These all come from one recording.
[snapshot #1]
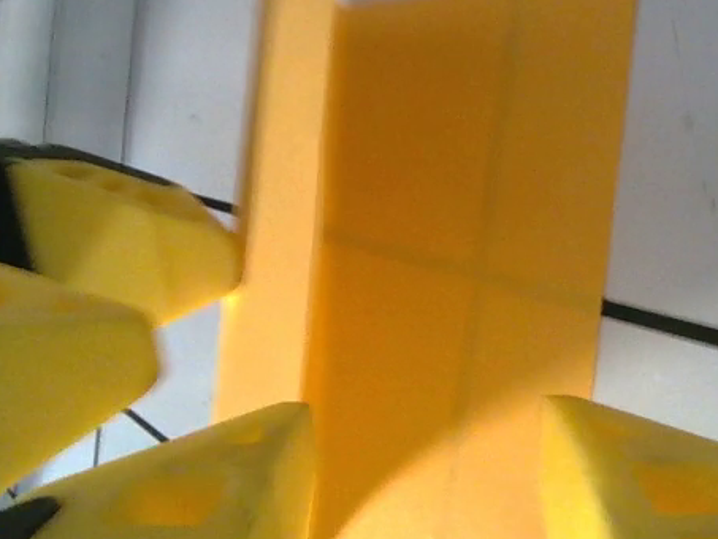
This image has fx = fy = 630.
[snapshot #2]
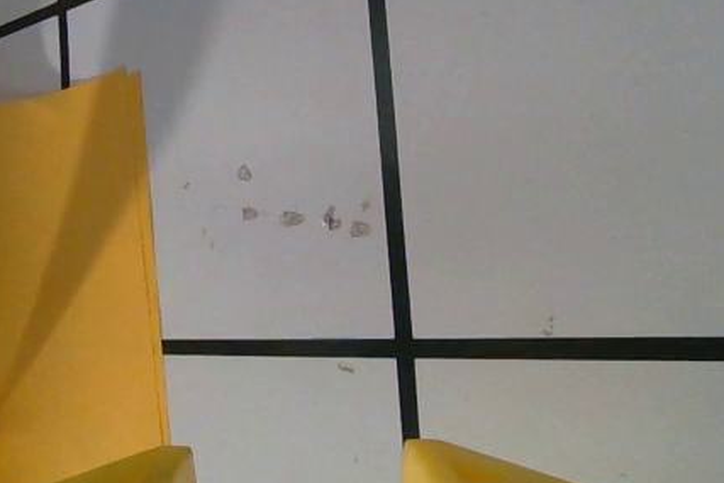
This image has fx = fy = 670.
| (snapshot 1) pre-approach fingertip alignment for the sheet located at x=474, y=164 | right: 1.4 centimetres and up: 1.0 centimetres |
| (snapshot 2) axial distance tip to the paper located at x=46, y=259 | 10.6 centimetres |
